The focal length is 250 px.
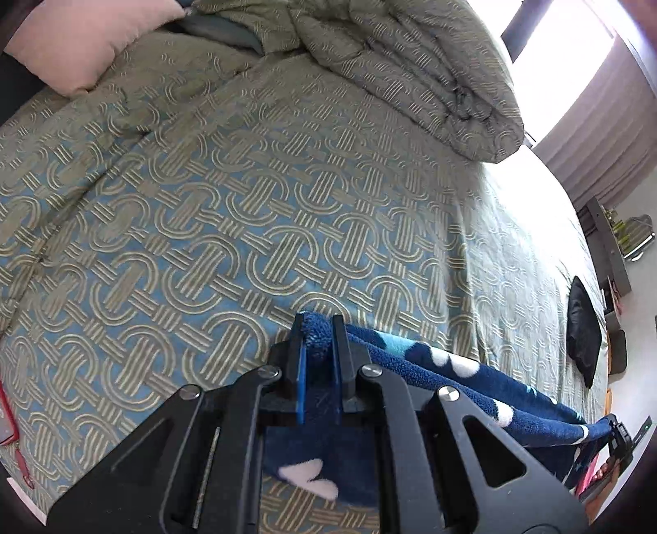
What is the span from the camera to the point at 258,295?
0.713 feet

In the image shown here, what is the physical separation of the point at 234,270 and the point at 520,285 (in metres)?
0.440

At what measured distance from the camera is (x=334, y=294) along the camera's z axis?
9.41 inches

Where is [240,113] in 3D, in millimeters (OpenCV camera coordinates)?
(-120, -227, 314)

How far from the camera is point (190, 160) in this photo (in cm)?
25.6

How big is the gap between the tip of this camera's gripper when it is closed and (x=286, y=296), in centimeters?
9.9

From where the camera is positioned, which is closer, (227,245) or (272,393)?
(272,393)

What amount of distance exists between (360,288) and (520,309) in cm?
29.3

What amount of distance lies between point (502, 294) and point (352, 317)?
26.2 cm

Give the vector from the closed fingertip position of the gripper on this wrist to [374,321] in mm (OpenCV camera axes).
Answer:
(53, 20, 108)

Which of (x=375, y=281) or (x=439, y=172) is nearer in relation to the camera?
(x=375, y=281)

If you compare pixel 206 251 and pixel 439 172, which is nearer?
pixel 206 251

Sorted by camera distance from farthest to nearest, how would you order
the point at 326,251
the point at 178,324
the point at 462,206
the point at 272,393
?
the point at 462,206, the point at 326,251, the point at 178,324, the point at 272,393

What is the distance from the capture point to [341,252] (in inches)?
10.40

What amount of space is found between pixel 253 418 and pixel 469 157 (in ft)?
2.069

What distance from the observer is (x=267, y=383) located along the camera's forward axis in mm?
73

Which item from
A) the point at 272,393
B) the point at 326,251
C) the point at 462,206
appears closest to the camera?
the point at 272,393

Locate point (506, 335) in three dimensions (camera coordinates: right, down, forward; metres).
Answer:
(0.268, 0.101, 0.279)

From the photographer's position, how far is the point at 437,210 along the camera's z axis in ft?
1.143

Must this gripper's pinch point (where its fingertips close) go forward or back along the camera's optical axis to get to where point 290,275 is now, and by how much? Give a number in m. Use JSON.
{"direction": "forward", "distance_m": 0.105}

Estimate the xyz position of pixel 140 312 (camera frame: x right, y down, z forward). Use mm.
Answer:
(-156, 41, 176)

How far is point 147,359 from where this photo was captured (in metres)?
0.162

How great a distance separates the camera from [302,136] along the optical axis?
33.2 cm

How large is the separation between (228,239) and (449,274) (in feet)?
0.888

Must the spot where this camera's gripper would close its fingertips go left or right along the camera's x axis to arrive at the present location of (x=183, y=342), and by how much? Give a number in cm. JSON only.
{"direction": "left", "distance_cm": 11.3}

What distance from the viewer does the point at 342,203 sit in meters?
0.295

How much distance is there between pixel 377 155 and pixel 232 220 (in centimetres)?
25.4
